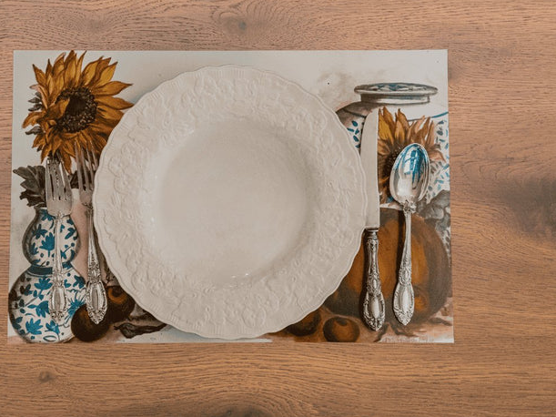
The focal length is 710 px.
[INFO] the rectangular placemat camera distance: 0.767 metres
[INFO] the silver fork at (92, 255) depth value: 0.749 metres
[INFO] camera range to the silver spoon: 0.748 metres
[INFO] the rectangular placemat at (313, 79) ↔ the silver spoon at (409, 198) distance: 0.163 metres
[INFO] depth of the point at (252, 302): 0.721 metres
